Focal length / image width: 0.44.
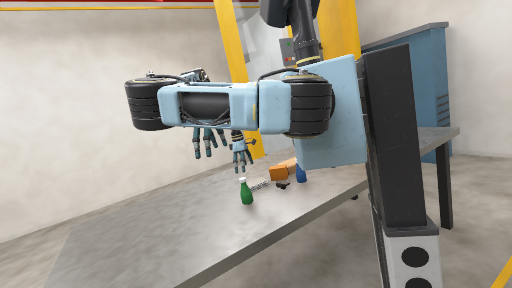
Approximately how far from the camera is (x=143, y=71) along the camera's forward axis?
4328 millimetres

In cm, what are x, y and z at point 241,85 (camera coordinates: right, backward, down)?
(-2.5, -39.7, -9.9)

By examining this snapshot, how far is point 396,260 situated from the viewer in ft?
1.83

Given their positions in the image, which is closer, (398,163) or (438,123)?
(398,163)

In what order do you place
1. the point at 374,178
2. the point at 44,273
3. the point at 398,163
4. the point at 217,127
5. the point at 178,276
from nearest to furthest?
the point at 217,127 < the point at 398,163 < the point at 374,178 < the point at 178,276 < the point at 44,273

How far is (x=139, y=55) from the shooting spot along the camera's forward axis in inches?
168.50

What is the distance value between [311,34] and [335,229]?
1.93 meters

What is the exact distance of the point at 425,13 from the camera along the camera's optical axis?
295.9cm

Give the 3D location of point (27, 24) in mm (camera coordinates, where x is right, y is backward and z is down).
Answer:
(-3445, -3518, -1802)

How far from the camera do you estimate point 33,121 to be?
142.42 inches

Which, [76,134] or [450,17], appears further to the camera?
[76,134]

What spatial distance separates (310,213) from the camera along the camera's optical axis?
97.6 centimetres

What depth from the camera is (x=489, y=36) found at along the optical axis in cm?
253.9

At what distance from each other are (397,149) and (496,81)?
3220mm

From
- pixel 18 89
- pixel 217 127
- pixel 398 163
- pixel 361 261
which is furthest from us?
pixel 18 89

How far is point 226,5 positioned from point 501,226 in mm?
3150

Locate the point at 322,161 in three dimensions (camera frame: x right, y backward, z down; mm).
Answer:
(145, -508, 38)

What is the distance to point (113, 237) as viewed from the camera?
112.9 cm

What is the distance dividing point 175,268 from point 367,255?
147.4cm

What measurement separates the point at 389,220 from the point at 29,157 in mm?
4906

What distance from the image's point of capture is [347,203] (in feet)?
8.12

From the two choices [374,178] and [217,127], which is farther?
[374,178]

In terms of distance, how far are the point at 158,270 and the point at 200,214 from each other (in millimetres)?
375
